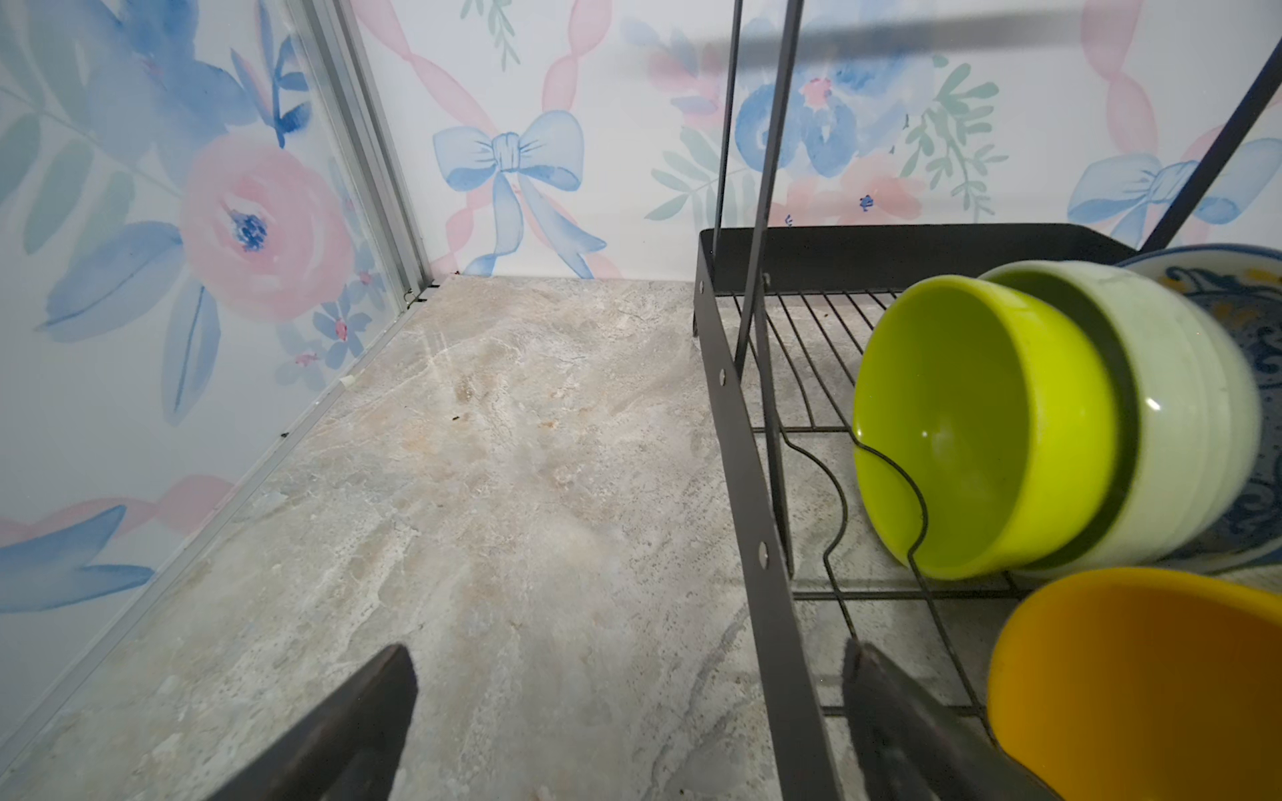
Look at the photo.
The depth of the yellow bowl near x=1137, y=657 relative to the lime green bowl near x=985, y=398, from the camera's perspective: closer.
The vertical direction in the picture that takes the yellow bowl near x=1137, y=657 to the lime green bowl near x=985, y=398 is up.
